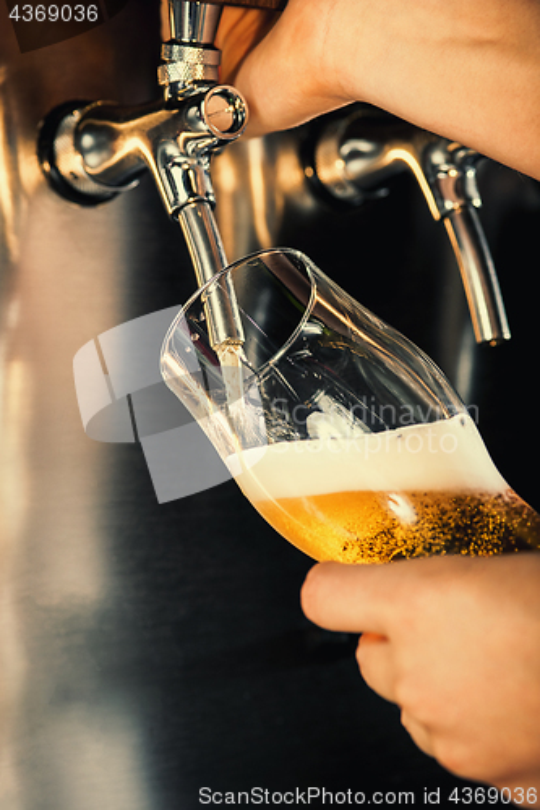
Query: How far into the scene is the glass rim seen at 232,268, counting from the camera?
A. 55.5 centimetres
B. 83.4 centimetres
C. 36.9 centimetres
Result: C. 36.9 centimetres
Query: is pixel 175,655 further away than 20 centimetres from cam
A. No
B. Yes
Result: B. Yes
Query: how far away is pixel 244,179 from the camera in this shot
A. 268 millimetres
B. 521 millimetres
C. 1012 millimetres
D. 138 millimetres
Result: B. 521 millimetres
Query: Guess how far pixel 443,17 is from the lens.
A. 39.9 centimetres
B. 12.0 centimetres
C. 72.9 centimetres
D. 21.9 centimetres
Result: A. 39.9 centimetres
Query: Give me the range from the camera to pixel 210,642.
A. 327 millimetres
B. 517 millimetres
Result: B. 517 millimetres
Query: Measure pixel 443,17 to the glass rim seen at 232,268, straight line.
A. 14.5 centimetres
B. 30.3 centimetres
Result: A. 14.5 centimetres
